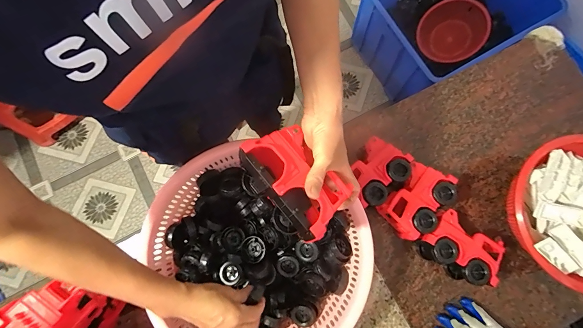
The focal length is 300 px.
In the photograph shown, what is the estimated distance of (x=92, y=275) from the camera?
34.5 cm

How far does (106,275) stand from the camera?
0.35 metres

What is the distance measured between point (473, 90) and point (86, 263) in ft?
2.69

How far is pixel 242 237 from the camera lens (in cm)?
57.3

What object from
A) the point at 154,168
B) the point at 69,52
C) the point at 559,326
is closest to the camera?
the point at 69,52

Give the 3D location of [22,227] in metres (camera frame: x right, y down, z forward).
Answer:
(-0.278, 0.066, 0.308)

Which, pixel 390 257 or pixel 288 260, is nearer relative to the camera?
pixel 288 260

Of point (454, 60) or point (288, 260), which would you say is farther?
point (454, 60)

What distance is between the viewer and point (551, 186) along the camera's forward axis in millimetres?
559

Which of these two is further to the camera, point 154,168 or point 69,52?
point 154,168

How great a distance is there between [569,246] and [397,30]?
83.3cm

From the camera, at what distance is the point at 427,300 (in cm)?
62.9

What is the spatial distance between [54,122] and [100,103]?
4.250 ft

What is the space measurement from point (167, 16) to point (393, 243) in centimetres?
60.3

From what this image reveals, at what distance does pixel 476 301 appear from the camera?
0.63 m

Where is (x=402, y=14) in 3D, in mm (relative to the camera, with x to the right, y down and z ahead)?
(506, -682, 1355)

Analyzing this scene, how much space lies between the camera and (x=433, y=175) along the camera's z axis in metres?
0.60

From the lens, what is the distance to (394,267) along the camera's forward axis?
2.109 feet

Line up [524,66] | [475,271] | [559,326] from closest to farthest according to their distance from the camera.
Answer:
[475,271], [559,326], [524,66]

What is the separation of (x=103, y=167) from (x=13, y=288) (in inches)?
22.44

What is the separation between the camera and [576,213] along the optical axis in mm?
527

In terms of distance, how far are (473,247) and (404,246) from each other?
0.428 feet

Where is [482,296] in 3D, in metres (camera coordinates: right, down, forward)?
(0.412, 0.286, 0.640)
